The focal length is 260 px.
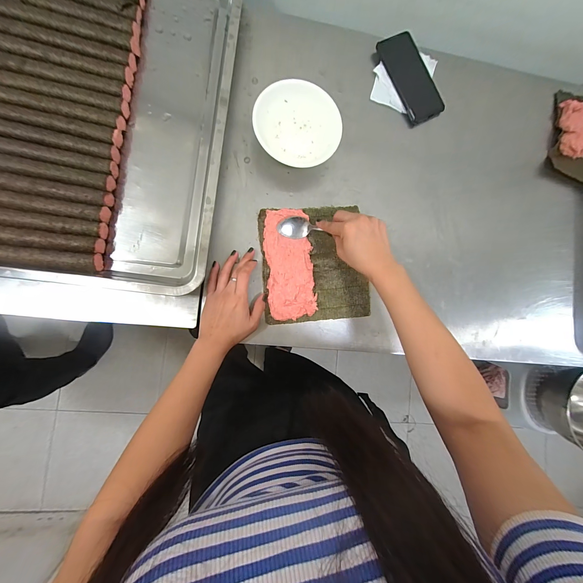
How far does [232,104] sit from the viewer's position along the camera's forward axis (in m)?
0.470

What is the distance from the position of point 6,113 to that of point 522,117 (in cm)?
90.6

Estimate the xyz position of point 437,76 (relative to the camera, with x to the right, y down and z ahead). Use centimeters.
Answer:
(28.6, -42.2, 51.7)

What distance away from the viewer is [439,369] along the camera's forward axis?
30.8 cm

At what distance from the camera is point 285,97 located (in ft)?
1.464

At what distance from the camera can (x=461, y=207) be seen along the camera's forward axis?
51.3 centimetres

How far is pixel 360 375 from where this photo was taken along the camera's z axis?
1.248m

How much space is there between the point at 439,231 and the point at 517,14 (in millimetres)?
519

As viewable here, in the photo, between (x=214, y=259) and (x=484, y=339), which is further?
(x=484, y=339)

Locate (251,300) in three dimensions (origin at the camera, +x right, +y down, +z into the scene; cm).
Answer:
(-6.7, 1.4, 44.0)

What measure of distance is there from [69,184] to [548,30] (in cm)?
97.0

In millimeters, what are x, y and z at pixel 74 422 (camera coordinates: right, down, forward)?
(-891, 536, 1080)

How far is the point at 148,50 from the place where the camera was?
44.7 centimetres

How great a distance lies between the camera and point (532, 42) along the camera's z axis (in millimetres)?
580

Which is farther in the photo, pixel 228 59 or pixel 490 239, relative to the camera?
pixel 490 239

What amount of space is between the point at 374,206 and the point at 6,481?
63.98 inches

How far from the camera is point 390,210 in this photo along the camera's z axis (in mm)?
490

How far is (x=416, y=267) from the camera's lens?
491mm

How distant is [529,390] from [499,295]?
2.232 feet

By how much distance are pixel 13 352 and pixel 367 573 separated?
90.4 centimetres

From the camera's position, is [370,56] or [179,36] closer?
[179,36]
